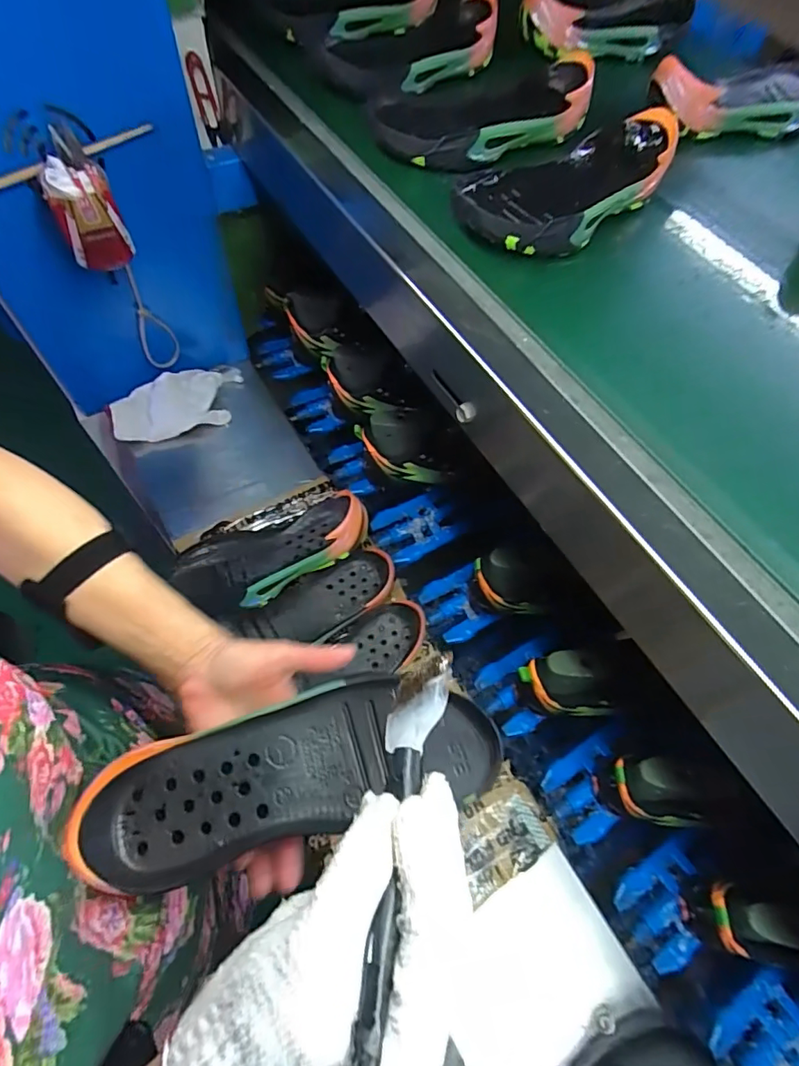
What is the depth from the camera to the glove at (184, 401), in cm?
81.7
